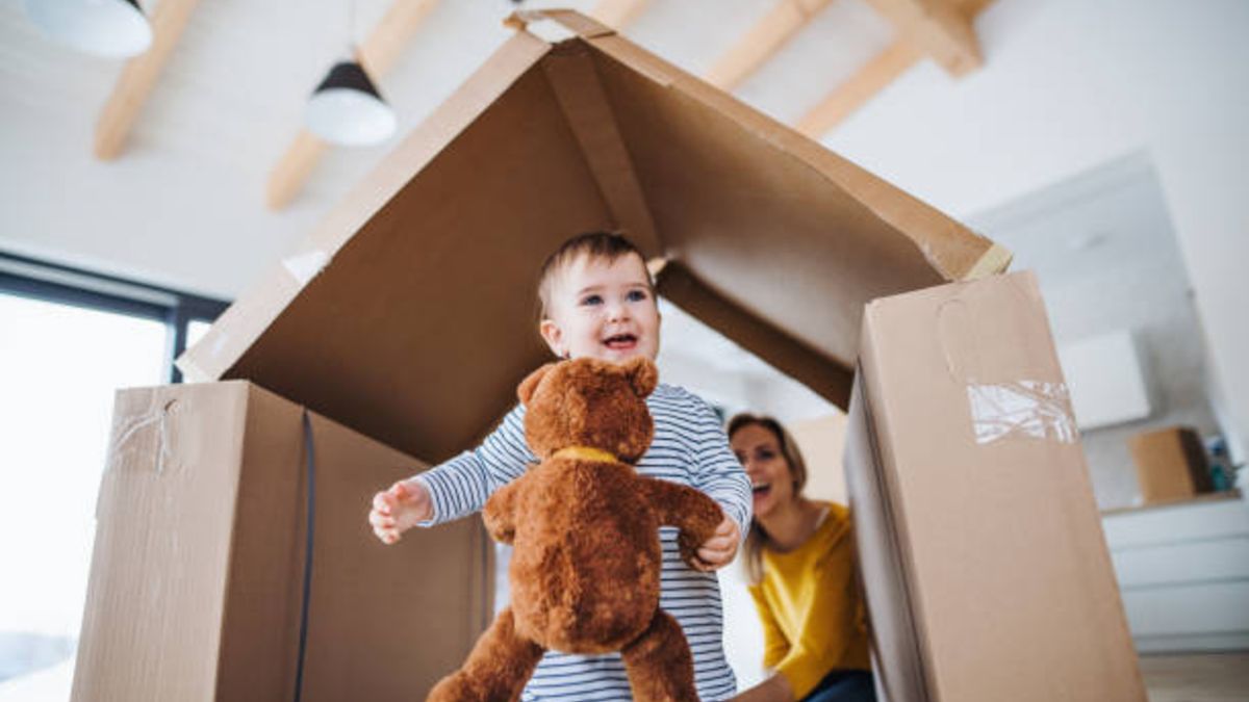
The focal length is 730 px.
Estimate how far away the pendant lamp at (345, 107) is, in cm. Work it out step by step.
Edge pixels: (304, 113), (395, 113)
Actual span ≈ 23.1 cm
Apparent span = 395 − 304 = 91 px
Distance from the camera = focal length × actual span ÷ apparent span = 730 × 23.1 ÷ 91 = 185.3 cm
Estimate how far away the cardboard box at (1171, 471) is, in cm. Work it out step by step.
Edge pixels: (1163, 427), (1179, 503)
Actual span ≈ 26.2 cm
Apparent span = √((1179 − 1163)² + (503 − 427)²) = 78 px
Distance from the camera = focal length × actual span ÷ apparent span = 730 × 26.2 ÷ 78 = 245.2 cm
